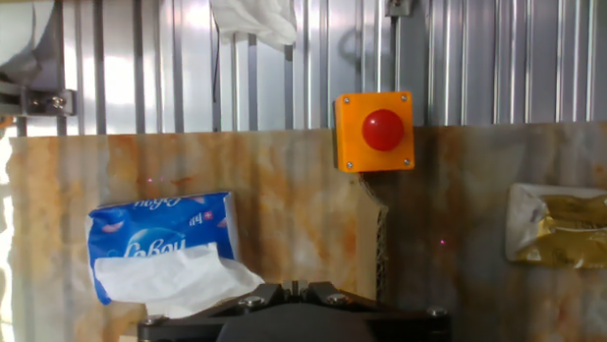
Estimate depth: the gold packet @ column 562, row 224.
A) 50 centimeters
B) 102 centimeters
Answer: A) 50 centimeters
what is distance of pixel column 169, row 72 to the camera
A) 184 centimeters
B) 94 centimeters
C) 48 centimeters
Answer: C) 48 centimeters
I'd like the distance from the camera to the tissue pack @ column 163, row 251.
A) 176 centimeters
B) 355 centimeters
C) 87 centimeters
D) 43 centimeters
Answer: D) 43 centimeters
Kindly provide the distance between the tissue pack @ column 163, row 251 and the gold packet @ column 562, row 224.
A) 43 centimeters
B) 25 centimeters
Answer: A) 43 centimeters
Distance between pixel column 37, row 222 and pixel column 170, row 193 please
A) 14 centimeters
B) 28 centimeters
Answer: A) 14 centimeters
